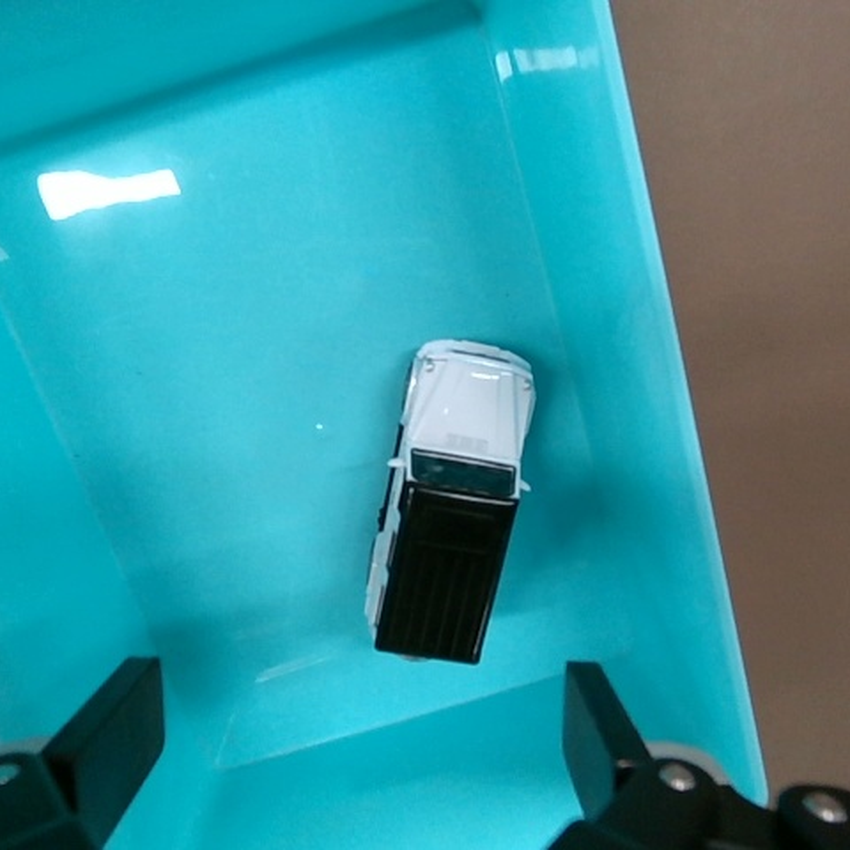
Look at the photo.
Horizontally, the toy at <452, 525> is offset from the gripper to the right.
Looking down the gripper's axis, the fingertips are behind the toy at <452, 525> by 9.8 centimetres.
